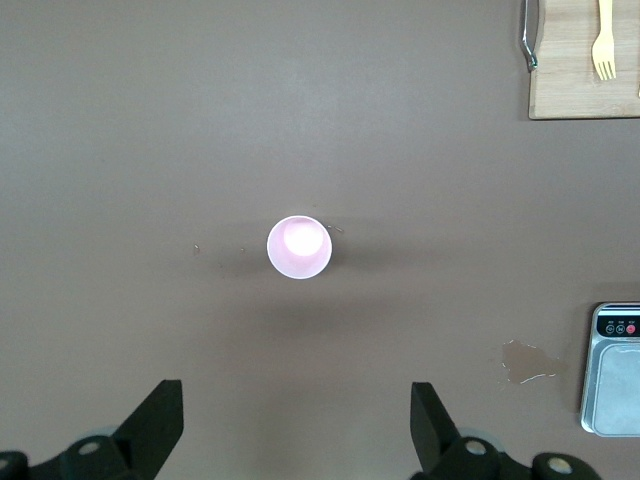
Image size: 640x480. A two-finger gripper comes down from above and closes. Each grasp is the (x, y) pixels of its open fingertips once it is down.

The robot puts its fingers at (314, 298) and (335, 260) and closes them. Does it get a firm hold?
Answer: No

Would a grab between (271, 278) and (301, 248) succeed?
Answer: Yes

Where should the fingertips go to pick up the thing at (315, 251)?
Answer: [[269, 230], [333, 249]]

